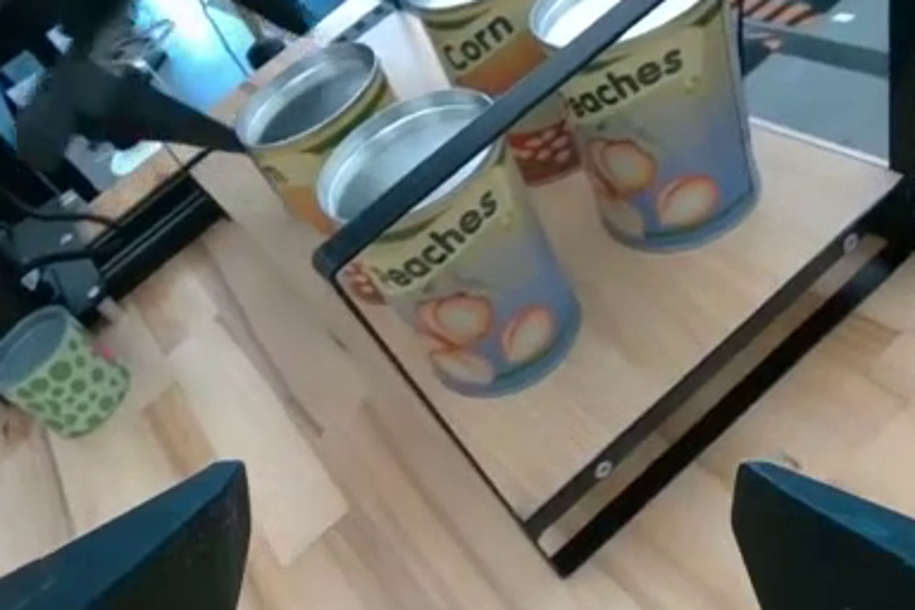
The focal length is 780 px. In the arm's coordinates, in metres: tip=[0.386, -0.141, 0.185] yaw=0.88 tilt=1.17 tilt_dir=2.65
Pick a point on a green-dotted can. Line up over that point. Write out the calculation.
Green-dotted can: pixel (51, 368)
Where the gripper would land: below the image
Gap right in the image ≈ -0.317 m
Gap up in the image ≈ 0.255 m
Image right, in the arm's axes = (cos(yaw), sin(yaw)) = (cos(0.88), sin(0.88)) = (0.637, 0.771)
Image up, in the arm's axes = (-sin(yaw), cos(yaw)) = (-0.771, 0.637)
Move = gap right × image right + gap up × image up = -0.317 × (0.637, 0.771) + 0.255 × (-0.771, 0.637) = (-0.399, -0.082) m
Goal = tip + move = (0.386, -0.141) + (-0.399, -0.082) = (-0.013, -0.223) m
Distance to move = √((-0.399)² + (-0.082)²) = 0.407 m
Lined up before moving (within 0.02 m)? 0.407 ≥ 0.02, so no
